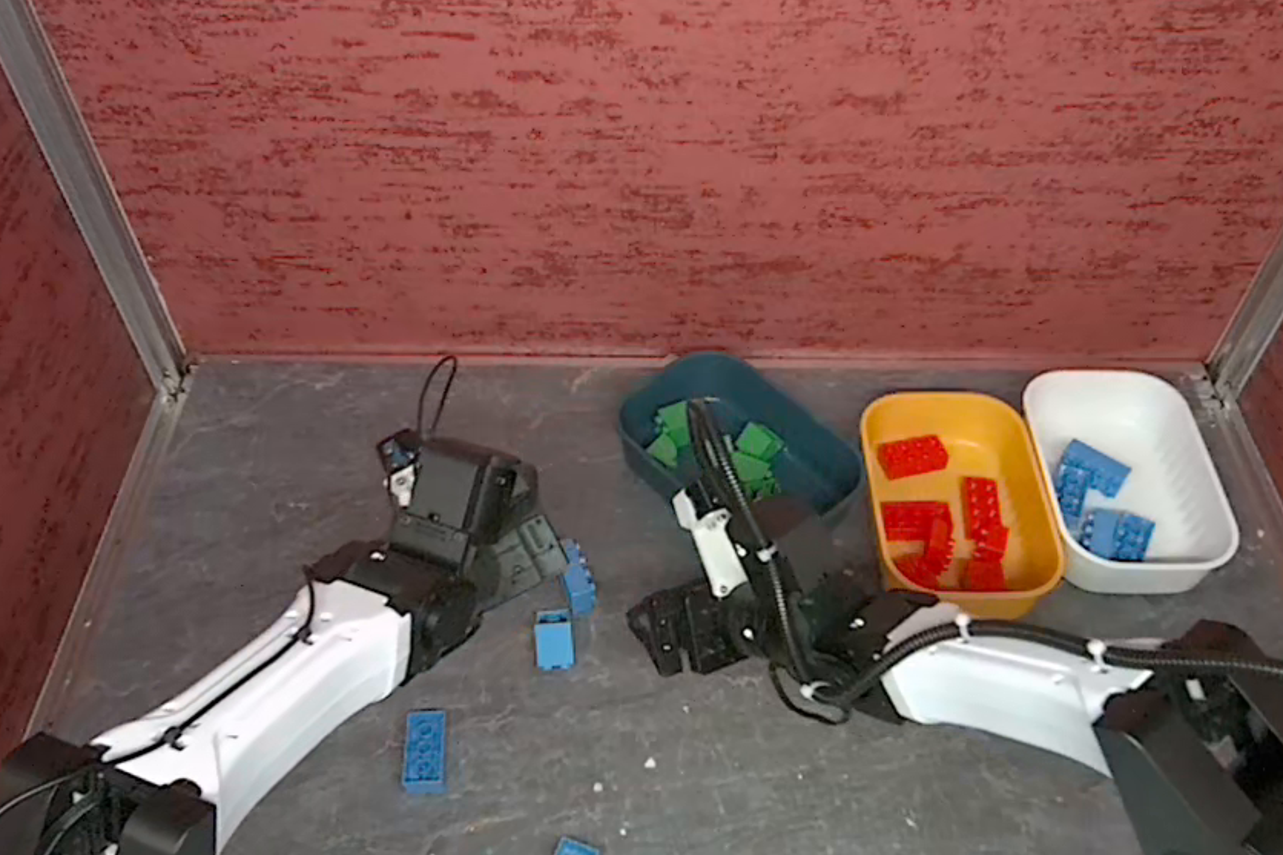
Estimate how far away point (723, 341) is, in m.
1.249
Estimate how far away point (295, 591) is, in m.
1.057
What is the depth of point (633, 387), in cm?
118.2
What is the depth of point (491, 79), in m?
0.996
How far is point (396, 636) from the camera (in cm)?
61.2
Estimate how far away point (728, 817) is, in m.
0.915
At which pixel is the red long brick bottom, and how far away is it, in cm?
(918, 456), 112.7 cm
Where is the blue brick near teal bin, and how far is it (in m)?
(427, 734), 0.940 m
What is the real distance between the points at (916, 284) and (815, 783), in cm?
54.3
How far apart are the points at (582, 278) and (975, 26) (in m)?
0.455
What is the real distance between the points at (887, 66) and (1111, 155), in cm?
25.2
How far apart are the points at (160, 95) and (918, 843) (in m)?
0.939
